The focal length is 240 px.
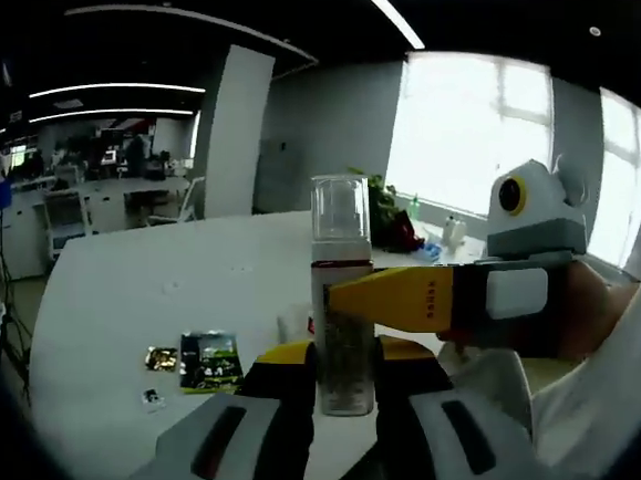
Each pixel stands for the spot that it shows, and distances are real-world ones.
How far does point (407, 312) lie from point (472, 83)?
2768 millimetres

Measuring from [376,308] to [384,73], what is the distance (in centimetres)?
310.3

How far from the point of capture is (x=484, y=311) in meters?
0.07

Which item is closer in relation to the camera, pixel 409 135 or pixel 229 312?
pixel 229 312

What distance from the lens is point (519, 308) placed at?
0.222ft

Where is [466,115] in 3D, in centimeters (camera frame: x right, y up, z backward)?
(148.9, 128.2, -182.1)

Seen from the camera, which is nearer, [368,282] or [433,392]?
[433,392]

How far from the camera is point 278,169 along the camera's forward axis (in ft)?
11.72

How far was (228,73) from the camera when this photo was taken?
2.20m

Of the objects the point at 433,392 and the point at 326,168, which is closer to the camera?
the point at 433,392

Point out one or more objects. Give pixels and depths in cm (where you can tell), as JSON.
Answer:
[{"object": "white table", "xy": [121, 298]}, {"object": "sachets", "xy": [198, 361], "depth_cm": 35.0}, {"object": "pump bottle", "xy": [345, 366], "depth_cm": 9.9}]

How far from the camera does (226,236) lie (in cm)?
98.3

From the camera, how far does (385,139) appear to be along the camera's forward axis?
8.080ft

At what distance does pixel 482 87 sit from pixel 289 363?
2.77 metres

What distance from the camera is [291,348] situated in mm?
100

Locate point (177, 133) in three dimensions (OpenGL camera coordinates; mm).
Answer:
(-3270, 2342, -4171)

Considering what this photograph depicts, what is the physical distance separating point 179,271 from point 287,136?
3.21 m

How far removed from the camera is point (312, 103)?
299.2 cm
